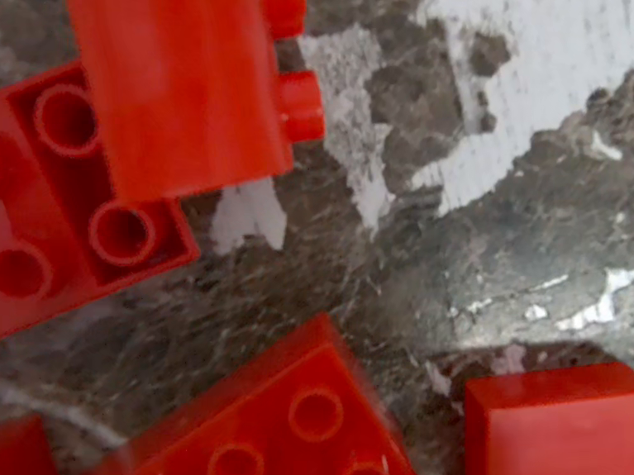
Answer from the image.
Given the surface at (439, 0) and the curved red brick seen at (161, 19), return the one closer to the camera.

The curved red brick seen at (161, 19)

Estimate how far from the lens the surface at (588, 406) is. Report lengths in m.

0.103 m

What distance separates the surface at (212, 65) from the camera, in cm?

6.6 cm

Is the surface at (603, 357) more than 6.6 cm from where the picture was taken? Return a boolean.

True

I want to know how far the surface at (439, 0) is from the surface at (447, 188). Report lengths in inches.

1.3 in

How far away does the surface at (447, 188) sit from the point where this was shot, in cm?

11.1 cm

